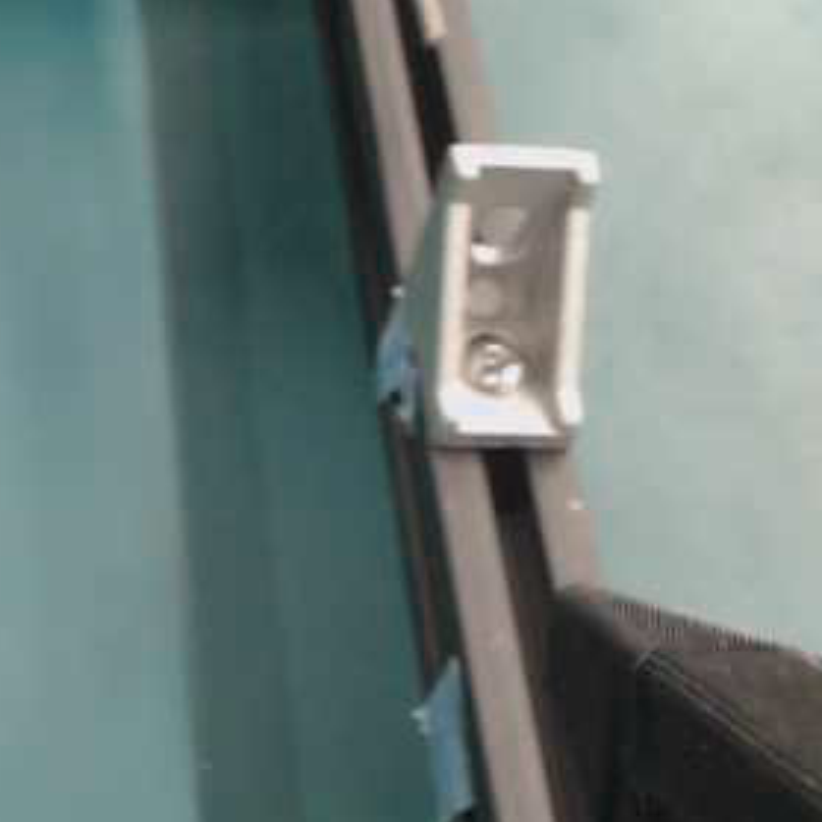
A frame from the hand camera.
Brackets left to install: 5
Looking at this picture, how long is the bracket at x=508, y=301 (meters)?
0.038

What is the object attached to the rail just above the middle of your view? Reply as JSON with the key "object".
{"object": "corner bracket"}

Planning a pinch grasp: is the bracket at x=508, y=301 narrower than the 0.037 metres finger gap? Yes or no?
Yes

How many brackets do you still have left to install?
5 brackets

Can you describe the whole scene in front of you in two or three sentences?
A silver metal corner bracket sits on a dark, slotted metal rail that runs from the top of the view to the bottom. Bits of blue material are stuck along the rail's left side, and a dark object with a ridged edge pokes in at the lower right. The background is a blurry blue-green.

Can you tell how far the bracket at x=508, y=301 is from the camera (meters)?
0.252

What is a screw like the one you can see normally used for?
Fastening parts together

